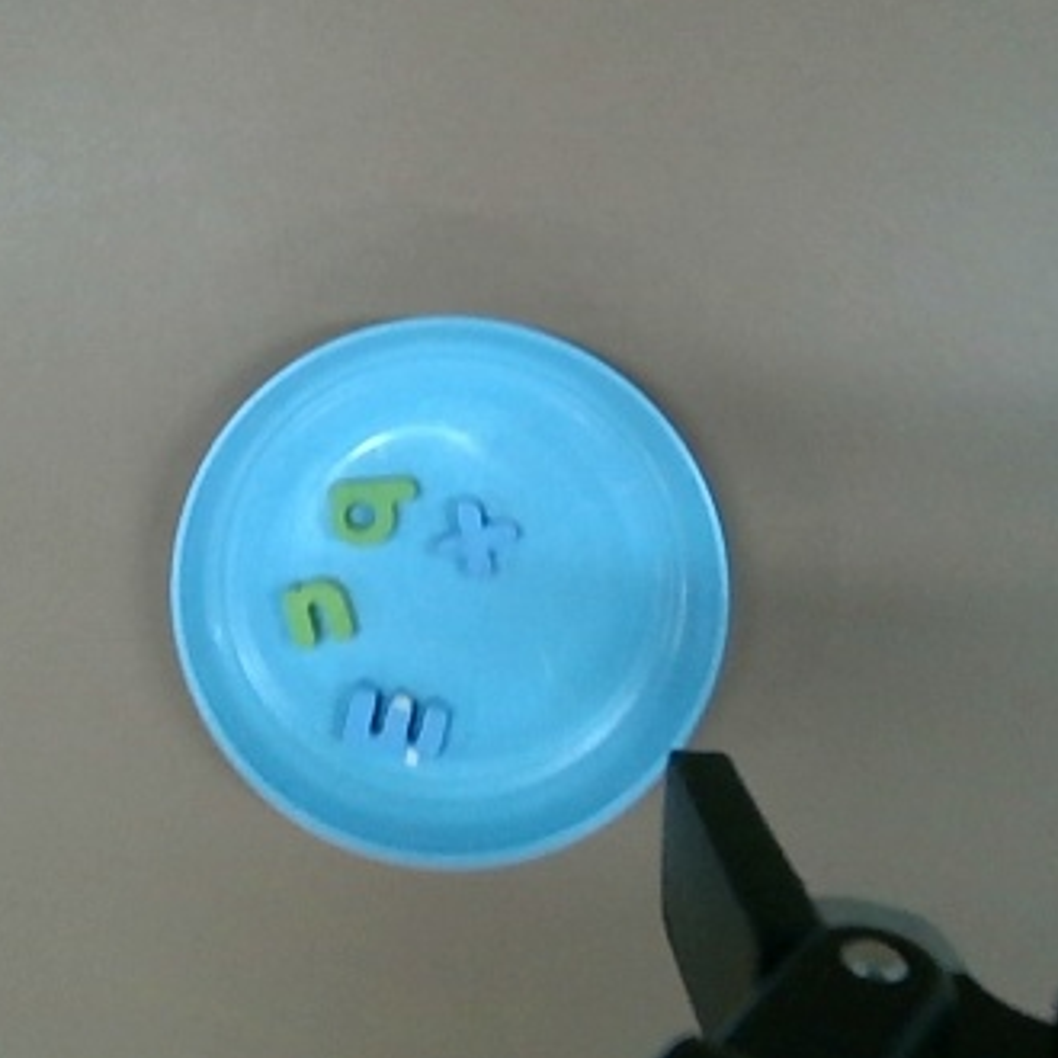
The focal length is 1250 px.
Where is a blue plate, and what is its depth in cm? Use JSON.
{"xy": [453, 562], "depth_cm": 46.5}
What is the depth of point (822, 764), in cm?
47.0
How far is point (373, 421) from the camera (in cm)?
46.3
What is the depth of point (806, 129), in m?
0.46
